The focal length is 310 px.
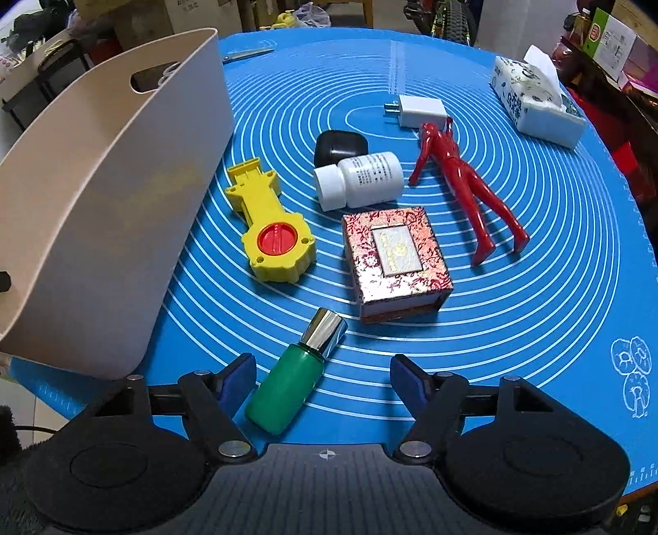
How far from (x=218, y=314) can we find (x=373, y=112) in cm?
25.8

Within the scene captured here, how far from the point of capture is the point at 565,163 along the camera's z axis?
10.15 inches

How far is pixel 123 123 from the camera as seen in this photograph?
0.275 meters

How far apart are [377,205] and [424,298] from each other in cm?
9.5

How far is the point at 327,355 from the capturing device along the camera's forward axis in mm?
174

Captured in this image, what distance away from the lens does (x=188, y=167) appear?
0.652 ft

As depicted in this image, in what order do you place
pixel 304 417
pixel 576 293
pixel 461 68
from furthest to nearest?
pixel 461 68 → pixel 576 293 → pixel 304 417

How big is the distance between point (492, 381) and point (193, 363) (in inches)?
7.78

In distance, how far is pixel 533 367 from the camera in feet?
0.569

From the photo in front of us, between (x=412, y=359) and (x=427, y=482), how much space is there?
140 millimetres

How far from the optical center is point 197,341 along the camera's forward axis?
195mm

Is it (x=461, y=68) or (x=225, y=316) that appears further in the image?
(x=461, y=68)

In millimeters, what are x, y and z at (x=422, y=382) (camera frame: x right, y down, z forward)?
(33, 32, 101)

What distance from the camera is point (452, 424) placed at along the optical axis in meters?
0.067

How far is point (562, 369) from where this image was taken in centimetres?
17.0

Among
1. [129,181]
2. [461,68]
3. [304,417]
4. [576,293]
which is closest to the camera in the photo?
[129,181]

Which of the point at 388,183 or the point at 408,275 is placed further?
the point at 388,183

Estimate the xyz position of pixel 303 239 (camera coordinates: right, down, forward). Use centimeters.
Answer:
(-1.5, -3.2, 19.4)

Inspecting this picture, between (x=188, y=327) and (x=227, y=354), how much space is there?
37 millimetres

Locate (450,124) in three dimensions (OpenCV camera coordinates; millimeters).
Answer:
(123, -165, 259)

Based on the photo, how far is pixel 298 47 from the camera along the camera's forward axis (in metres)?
0.386

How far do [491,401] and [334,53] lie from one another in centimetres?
48.7
